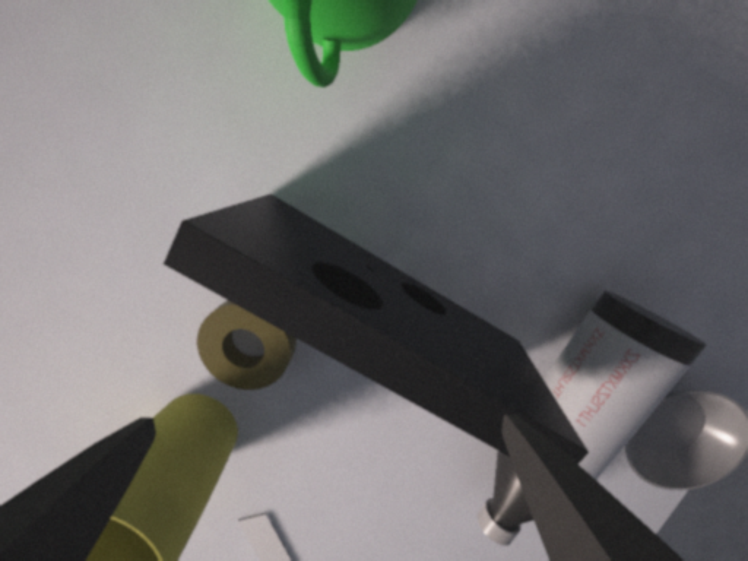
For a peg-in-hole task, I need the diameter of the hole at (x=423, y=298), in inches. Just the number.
1.4
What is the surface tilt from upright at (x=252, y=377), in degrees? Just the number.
90
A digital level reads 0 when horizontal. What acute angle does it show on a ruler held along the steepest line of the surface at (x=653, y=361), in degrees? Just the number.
10
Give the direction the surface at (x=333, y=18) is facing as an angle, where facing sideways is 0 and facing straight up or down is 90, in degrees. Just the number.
1
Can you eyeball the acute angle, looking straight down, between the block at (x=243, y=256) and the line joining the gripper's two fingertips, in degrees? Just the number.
30
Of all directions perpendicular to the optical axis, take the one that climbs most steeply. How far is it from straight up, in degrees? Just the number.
72
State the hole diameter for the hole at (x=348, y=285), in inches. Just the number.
1.6
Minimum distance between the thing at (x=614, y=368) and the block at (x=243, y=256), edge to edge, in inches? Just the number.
0.7
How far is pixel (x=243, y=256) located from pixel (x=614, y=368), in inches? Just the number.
8.7
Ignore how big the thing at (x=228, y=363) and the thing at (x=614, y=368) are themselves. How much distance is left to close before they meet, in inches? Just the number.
6.6
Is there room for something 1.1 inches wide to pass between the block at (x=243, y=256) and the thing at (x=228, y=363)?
yep
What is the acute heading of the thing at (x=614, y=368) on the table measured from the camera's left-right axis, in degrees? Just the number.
65
